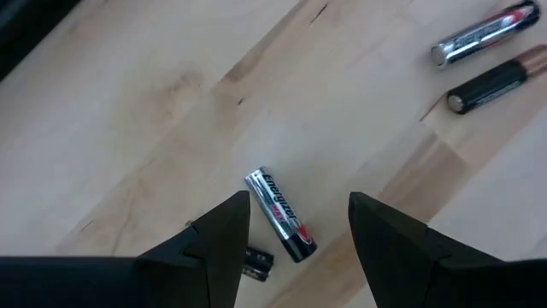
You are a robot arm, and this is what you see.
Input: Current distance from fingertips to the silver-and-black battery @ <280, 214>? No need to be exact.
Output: Approximately 29 mm.
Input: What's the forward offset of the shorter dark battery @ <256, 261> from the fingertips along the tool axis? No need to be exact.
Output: Approximately 14 mm.
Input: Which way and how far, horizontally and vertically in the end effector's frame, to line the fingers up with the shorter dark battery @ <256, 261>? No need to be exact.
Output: 20 mm left, 40 mm down.
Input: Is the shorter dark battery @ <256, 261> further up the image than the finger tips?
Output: No.
